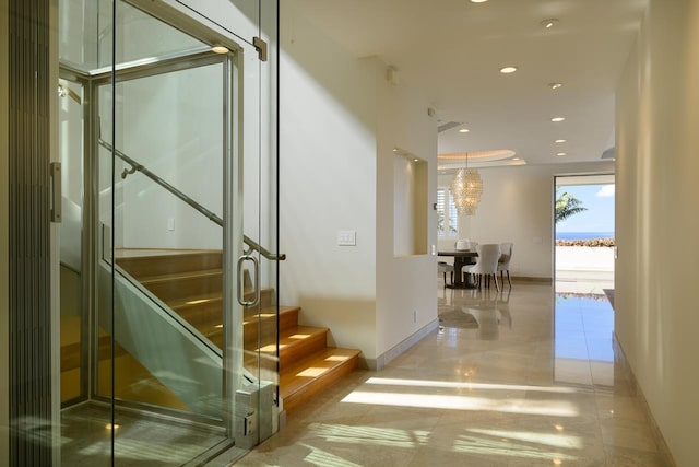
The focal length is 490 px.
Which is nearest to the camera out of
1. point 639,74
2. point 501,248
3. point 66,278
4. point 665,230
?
point 66,278

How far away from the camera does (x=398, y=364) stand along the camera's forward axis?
15.2 ft

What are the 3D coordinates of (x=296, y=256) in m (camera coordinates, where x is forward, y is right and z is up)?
(4.61, -0.50, -0.22)

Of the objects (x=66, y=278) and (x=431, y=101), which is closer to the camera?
(x=66, y=278)

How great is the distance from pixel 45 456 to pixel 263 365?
1.25 meters

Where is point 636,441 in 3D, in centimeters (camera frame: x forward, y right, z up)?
(296, 173, -125)

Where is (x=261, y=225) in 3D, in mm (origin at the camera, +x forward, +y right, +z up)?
(2924, -523, 45)

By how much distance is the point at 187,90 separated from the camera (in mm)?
2568

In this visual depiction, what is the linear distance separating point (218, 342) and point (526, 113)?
5396 mm

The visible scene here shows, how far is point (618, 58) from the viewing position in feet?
14.4

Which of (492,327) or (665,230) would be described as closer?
(665,230)

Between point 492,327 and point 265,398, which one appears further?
point 492,327

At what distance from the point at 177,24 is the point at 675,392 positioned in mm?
3122

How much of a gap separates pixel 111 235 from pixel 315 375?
217 centimetres

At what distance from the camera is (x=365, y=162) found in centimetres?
435

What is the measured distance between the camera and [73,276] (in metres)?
1.97

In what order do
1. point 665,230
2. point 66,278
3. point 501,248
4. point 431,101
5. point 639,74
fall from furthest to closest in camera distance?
point 501,248, point 431,101, point 639,74, point 665,230, point 66,278

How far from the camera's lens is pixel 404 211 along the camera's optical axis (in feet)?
18.1

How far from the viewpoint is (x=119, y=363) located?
7.13 feet

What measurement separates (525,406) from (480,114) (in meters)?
4.21

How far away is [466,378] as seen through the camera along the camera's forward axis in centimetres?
422

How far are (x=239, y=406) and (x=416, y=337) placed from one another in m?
3.01

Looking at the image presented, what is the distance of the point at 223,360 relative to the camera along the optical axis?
2771 millimetres
